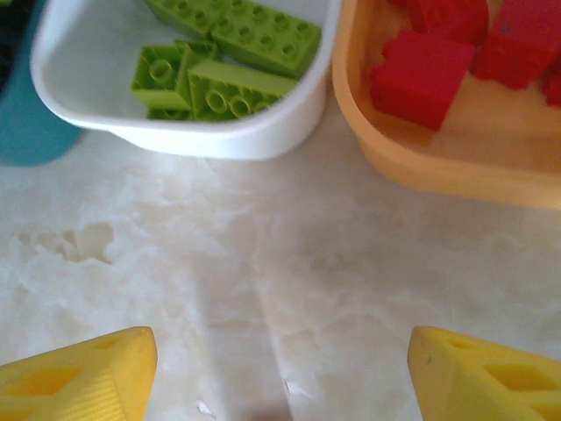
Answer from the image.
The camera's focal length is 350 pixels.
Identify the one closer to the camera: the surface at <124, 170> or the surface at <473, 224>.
surface at <473, 224>
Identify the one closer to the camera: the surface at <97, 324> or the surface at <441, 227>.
surface at <441, 227>
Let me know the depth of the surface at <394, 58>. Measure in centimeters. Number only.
17.3
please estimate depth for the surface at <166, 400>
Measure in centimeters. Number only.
19.4
